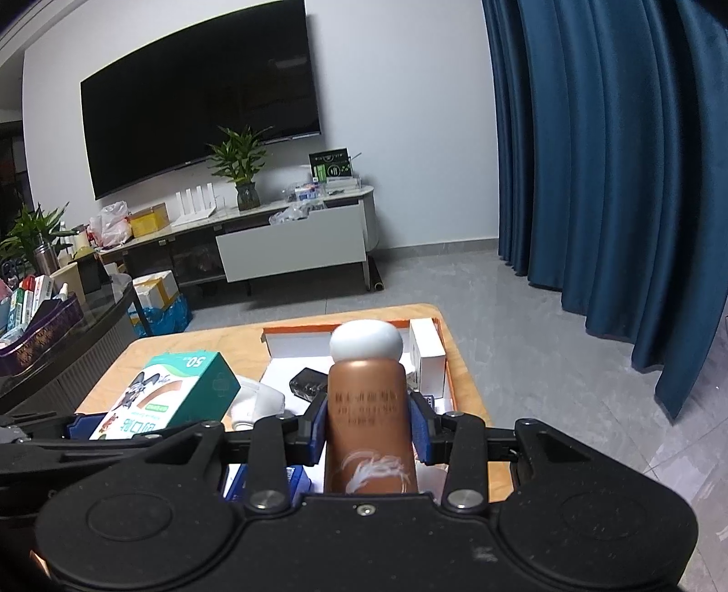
Prompt: What is the depth value of the surface at (119, 160)? In cm, please.
Response: 140

Prompt: For the log: distance between the surface at (297, 233) and the surface at (627, 207)? In cm, please.
Response: 121

Prompt: I'd like to know which is nearer the camera: the surface at (180, 205) or the surface at (627, 207).
Response: surface at (627, 207)

Prompt: Say which is more distant from the camera: the surface at (269, 347) or the surface at (199, 140).
Response: surface at (199, 140)

